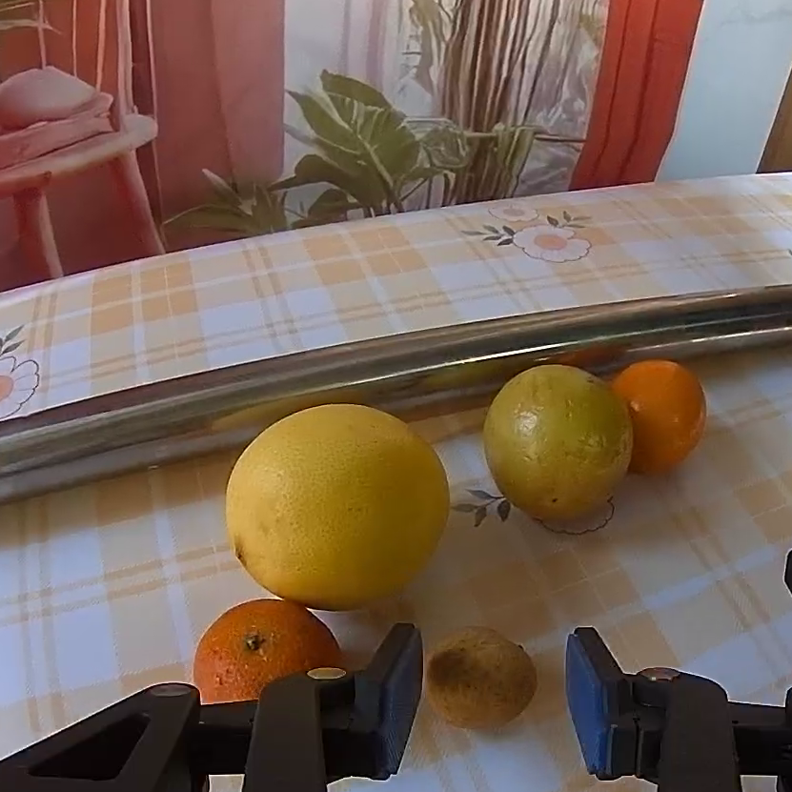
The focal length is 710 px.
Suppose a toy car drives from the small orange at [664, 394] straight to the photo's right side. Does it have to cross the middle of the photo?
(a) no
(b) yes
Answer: a
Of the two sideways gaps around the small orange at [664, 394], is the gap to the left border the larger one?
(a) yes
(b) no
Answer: a
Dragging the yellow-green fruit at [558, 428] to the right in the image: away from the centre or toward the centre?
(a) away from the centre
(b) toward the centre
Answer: a
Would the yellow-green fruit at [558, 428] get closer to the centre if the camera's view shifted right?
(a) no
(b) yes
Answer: b
